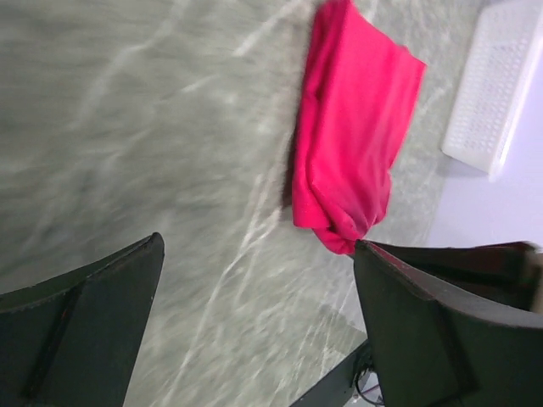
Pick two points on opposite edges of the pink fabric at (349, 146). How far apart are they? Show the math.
Real size ≈ 18.5 cm
Edges: (329, 249), (373, 27)
Apparent size = √((373 − 329)² + (249 − 27)²) = 226 px
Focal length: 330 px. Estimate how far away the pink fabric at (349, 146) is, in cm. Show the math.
Depth = focal length × real size ÷ apparent size = 330 × 18.5 ÷ 226 = 27.0 cm
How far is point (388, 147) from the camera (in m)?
0.371
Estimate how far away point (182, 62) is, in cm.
17.3
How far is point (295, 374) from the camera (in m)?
0.412
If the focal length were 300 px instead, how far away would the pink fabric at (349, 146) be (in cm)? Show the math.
Depth = focal length × real size ÷ apparent size = 300 × 18.5 ÷ 226 = 24.6 cm
